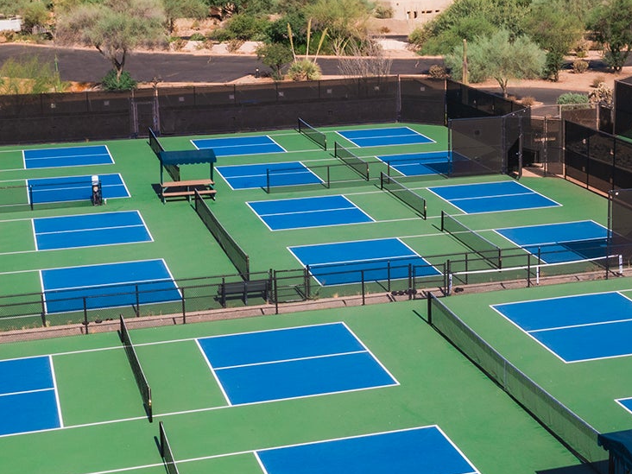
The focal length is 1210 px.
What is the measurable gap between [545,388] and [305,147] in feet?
80.7

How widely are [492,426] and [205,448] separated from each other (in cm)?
463

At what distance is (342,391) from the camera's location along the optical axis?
21716 mm

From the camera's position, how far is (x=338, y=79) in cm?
4779

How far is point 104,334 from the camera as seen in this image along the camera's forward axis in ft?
82.8

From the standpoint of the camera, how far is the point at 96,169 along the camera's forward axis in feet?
136

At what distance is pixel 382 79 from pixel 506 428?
97.4 ft

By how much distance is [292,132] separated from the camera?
47.8 meters

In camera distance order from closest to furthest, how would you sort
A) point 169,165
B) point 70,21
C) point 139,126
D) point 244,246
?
point 244,246 < point 169,165 < point 139,126 < point 70,21

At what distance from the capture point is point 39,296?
88.7 ft

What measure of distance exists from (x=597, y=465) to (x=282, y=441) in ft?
16.6

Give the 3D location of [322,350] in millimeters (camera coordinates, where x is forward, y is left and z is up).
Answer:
(23886, -147, -2214)

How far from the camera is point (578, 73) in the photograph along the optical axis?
58773mm

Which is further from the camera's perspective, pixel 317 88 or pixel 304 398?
pixel 317 88

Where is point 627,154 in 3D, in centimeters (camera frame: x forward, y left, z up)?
(3321, -872, 229)

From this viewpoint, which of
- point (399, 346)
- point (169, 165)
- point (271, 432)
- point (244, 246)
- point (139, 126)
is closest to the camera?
point (271, 432)

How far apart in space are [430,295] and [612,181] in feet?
33.3

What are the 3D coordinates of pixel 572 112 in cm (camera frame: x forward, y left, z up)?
(4335, -936, 453)

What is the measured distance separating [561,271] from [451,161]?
12.2 metres

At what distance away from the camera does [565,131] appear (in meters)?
37.8

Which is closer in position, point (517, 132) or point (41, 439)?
point (41, 439)

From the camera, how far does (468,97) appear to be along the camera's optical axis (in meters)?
44.2

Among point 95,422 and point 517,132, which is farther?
point 517,132
